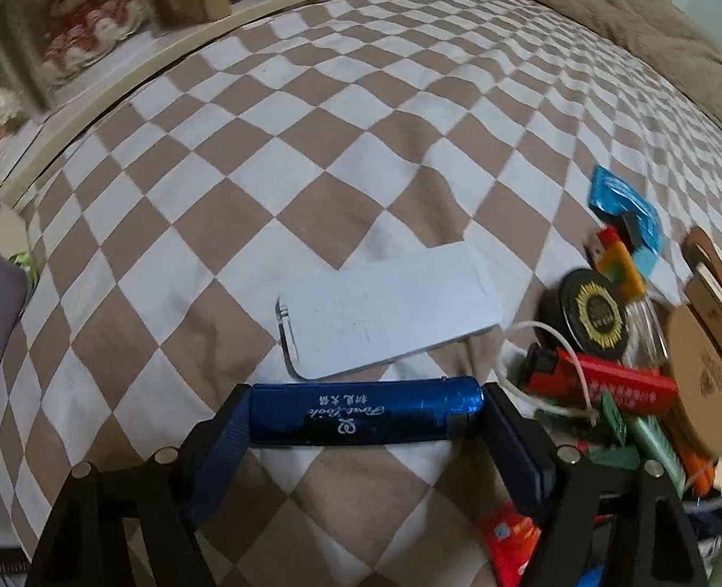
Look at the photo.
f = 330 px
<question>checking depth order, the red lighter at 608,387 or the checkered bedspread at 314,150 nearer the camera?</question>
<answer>The red lighter.</answer>
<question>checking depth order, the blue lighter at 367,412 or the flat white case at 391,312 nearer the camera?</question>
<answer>The blue lighter.</answer>
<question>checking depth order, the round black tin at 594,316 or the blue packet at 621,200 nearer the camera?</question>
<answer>The round black tin.</answer>
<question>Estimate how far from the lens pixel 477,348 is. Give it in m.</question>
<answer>0.124m.</answer>
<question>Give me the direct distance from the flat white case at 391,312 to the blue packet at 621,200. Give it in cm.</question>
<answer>18.8cm.</answer>
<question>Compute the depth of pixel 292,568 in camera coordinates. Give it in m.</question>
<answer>0.085m.</answer>
